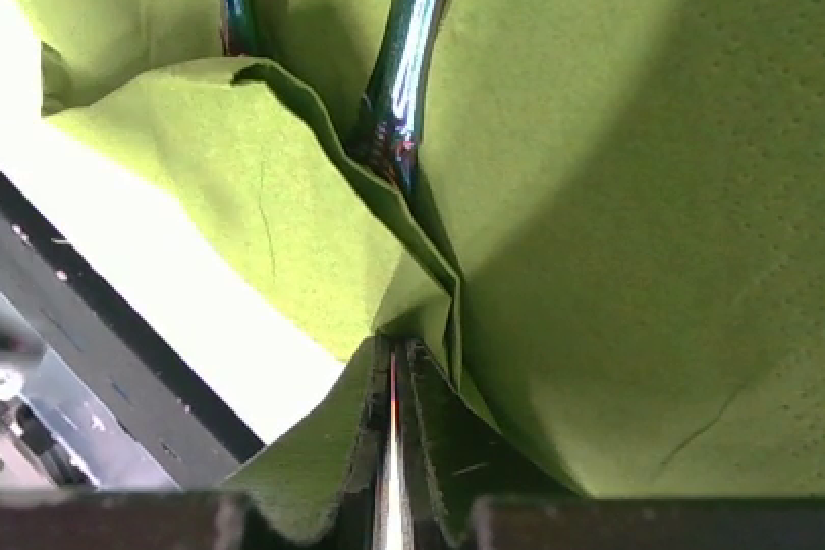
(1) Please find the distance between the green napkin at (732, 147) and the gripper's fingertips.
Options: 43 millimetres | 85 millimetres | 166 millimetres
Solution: 85 millimetres
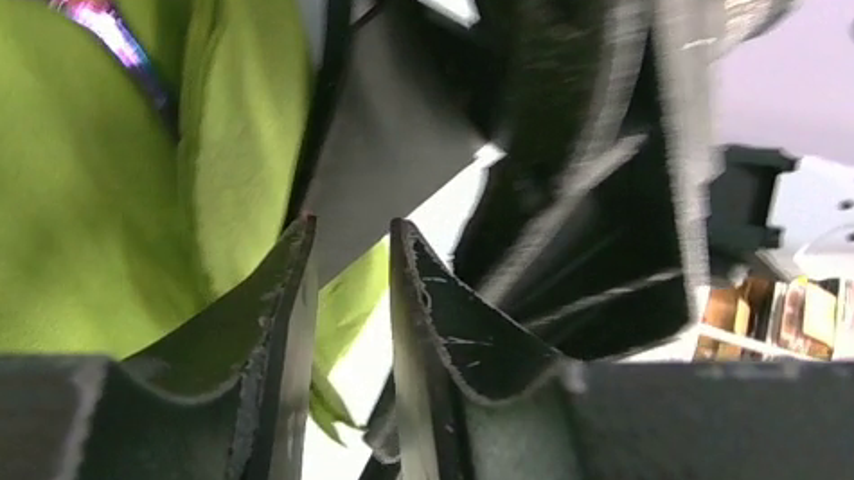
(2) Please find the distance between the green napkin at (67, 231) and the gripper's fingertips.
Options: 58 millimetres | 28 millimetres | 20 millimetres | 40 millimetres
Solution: 58 millimetres
